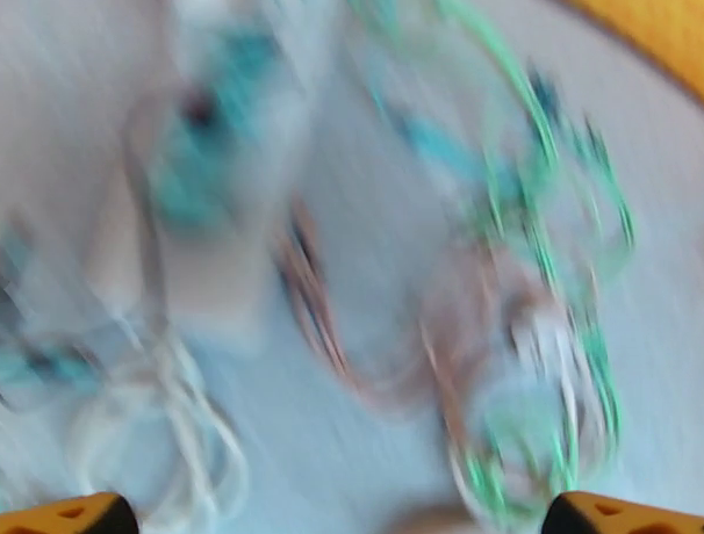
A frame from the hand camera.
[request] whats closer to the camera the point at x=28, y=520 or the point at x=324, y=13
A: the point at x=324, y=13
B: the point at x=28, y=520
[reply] B
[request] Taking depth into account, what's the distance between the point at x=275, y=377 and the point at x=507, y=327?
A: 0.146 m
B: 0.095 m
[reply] A
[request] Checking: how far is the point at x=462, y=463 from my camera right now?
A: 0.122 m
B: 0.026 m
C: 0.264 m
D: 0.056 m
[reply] C
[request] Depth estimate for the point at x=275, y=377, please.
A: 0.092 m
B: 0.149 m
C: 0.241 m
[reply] C
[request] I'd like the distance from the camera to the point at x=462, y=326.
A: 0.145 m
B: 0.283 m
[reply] B
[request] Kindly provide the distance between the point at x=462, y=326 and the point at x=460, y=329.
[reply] 0.002 m
